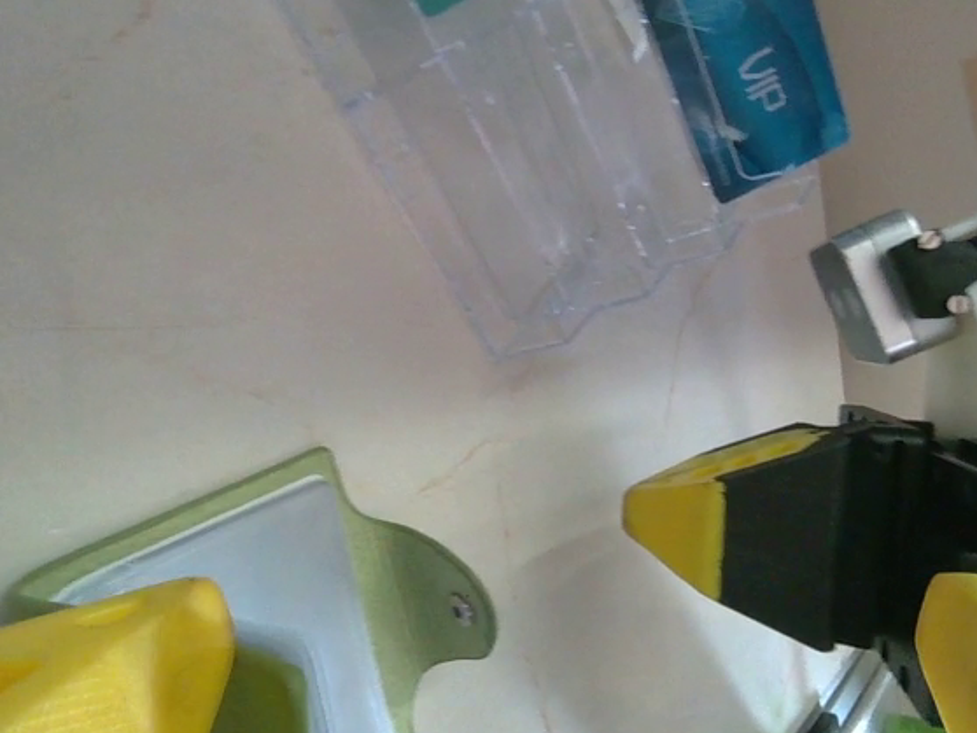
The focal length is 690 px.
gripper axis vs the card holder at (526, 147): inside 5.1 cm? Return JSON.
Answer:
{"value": true}
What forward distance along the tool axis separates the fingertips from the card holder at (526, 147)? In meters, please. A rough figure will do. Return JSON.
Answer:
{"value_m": 0.22}
